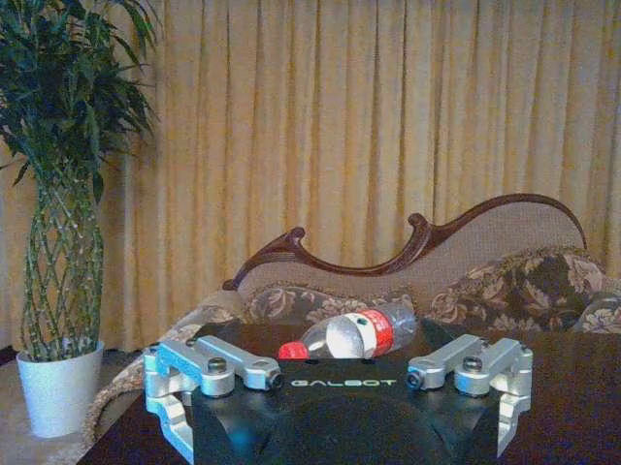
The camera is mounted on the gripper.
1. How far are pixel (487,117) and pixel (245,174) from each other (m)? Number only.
1.49
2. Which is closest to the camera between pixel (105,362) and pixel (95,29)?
pixel (95,29)
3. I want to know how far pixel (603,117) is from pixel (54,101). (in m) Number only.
2.89
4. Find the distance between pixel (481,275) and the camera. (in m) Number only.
1.56
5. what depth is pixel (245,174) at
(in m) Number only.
2.30
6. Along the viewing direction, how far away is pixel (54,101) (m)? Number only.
1.51
